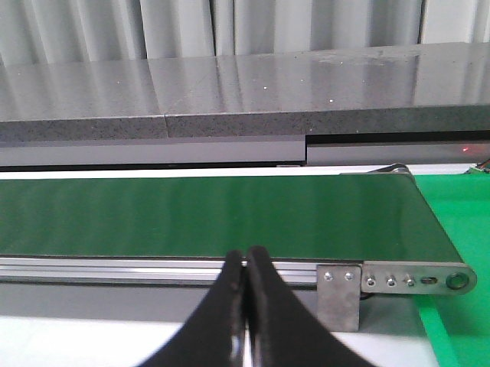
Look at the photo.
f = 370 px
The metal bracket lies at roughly 11 inches from the camera.
